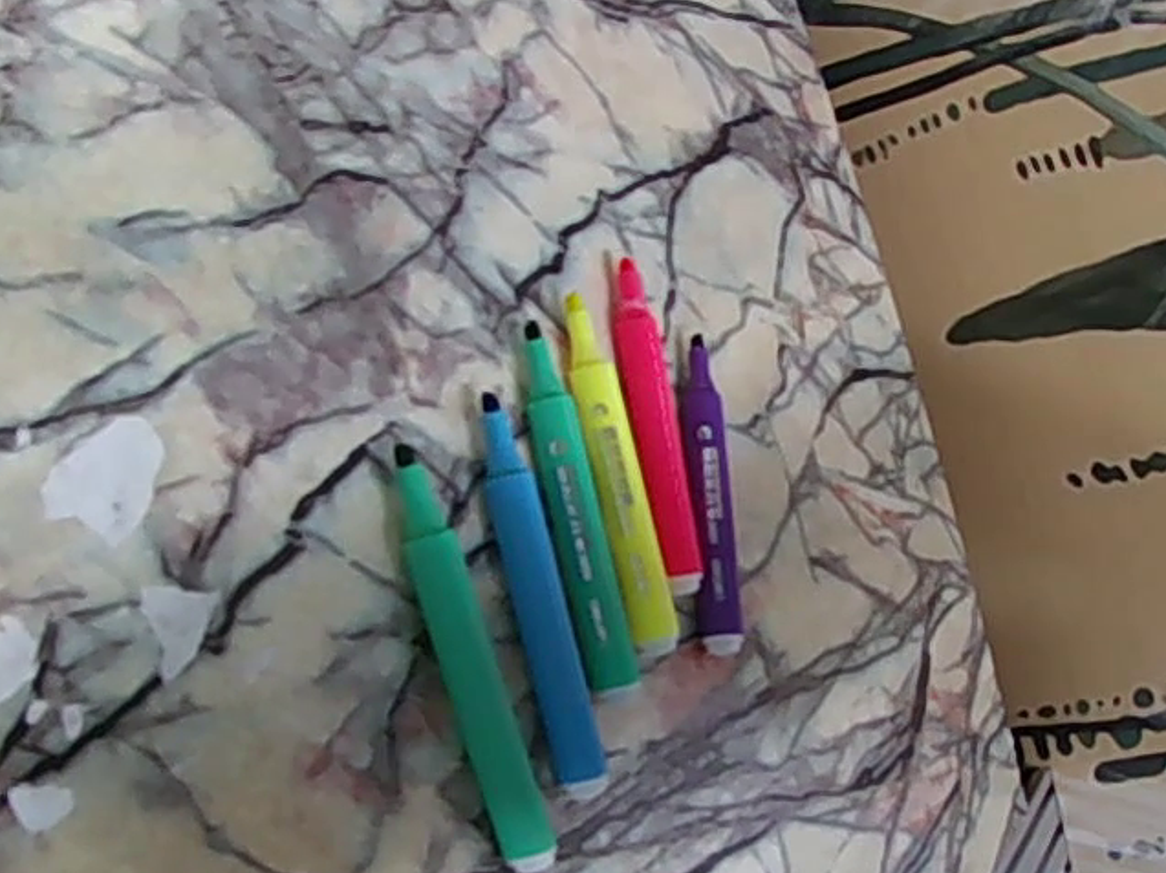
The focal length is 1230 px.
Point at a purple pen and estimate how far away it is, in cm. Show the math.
Location: (701, 407)
Edges: (698, 337), (722, 656)
Size in pixels = √((722 - 698)² + (656 - 337)²) = 320 px
True size ≈ 12.2 cm
Distance from the camera = focal length × true size / size in pixels = 1230 × 12.2 / 320 = 46.9 cm
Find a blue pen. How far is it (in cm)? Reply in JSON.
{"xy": [522, 538], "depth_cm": 35.3}
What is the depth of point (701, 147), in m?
0.512
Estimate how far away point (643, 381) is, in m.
0.421
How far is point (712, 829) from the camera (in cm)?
43.1
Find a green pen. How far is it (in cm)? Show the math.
Location: (432, 557)
Edges: (397, 449), (536, 872)
Size in pixels = √((536 - 397)² + (872 - 449)²) = 445 px
True size ≈ 12.2 cm
Distance from the camera = focal length × true size / size in pixels = 1230 × 12.2 / 445 = 33.7 cm
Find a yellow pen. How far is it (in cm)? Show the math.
Location: (595, 388)
Edges: (572, 293), (660, 654)
Size in pixels = √((660 - 572)² + (654 - 293)²) = 372 px
True size ≈ 12.3 cm
Distance from the camera = focal length × true size / size in pixels = 1230 × 12.3 / 372 = 40.7 cm
